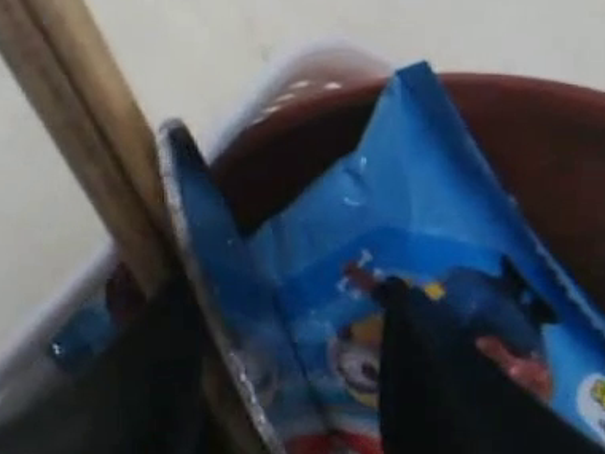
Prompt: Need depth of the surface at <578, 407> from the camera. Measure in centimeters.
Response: 13.0 cm

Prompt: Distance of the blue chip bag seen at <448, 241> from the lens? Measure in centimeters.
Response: 12.3 cm

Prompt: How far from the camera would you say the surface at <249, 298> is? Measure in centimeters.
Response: 12.8 cm

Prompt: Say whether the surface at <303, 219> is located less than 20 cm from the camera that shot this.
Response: Yes

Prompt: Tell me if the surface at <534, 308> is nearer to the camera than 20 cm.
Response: Yes

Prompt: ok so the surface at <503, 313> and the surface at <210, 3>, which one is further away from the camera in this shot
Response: The surface at <210, 3>

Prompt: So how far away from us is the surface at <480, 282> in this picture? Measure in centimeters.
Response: 12.5 cm

